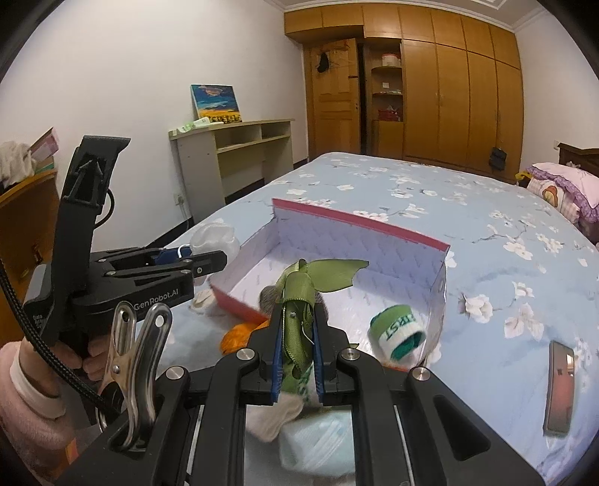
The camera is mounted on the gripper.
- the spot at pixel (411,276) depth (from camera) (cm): 31.0
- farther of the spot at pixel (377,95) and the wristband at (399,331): spot at pixel (377,95)
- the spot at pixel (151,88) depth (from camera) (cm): 97.3
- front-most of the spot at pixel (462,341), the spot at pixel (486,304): spot at pixel (462,341)
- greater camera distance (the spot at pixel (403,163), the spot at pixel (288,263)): spot at pixel (403,163)
